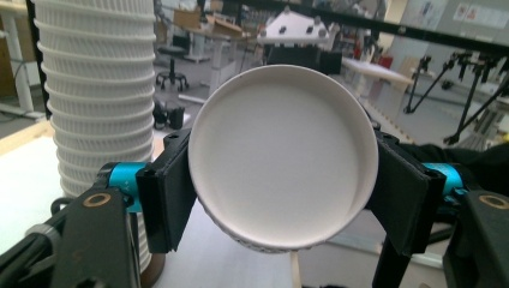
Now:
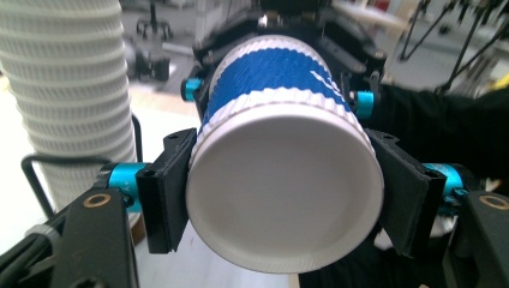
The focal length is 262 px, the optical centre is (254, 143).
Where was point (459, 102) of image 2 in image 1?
[464, 156]
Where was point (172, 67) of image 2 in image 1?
[186, 116]
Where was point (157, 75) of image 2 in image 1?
[172, 123]
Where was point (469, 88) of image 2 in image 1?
[479, 140]
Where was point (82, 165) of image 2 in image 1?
hidden
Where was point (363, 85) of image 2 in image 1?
hidden
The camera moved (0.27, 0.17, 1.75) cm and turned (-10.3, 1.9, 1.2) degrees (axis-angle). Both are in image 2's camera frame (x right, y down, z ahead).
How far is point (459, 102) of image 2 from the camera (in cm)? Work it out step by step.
In image 1: (464, 156)
Lens distortion: small
With the camera's turn undone = (464, 156) rotated by (10.3, -1.9, -1.2) degrees = (452, 105)
Shift in x = 452 − 459 = -7 px, too small to triangulate
Depth by eye ≈ 37.5 cm
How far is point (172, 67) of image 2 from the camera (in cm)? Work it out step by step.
In image 1: (186, 116)
Lens distortion: small
With the camera's turn undone = (186, 116) rotated by (10.3, -1.9, -1.2) degrees = (173, 68)
Shift in x = 173 − 172 = 1 px, too small to triangulate
Depth by eye ≈ 226.0 cm
